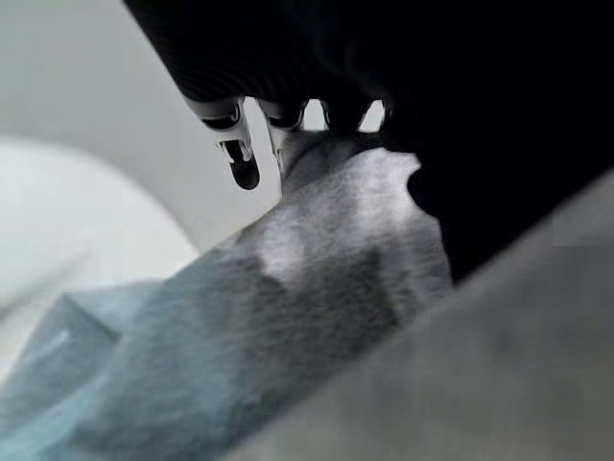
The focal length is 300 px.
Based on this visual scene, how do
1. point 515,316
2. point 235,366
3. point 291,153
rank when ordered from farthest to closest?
point 291,153
point 235,366
point 515,316

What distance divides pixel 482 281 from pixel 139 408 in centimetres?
8.7

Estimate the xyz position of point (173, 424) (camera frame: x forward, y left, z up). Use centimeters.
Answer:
(7.2, 3.3, -4.2)

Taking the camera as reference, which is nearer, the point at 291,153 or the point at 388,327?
the point at 388,327

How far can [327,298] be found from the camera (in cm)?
8.0

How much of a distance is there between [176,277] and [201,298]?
0.54 inches

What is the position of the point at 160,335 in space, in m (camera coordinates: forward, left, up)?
(0.089, 0.045, -0.026)

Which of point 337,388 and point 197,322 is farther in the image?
point 197,322

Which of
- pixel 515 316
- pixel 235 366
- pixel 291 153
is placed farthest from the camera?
pixel 291 153

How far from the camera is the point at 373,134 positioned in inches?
4.54

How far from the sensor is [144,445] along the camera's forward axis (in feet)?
0.234

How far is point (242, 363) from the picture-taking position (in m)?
0.076

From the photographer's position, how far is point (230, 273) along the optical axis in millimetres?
89

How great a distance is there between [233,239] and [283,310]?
3.1 cm

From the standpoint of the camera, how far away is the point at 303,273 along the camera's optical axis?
87mm

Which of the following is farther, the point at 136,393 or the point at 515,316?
the point at 136,393

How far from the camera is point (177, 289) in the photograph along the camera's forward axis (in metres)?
0.094

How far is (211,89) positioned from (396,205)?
6.4 cm

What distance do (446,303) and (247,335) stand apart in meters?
0.050

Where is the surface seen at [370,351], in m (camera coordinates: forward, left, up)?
(0.065, -0.012, -0.022)

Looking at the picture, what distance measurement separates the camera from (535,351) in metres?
0.050

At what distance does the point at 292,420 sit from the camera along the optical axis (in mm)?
64
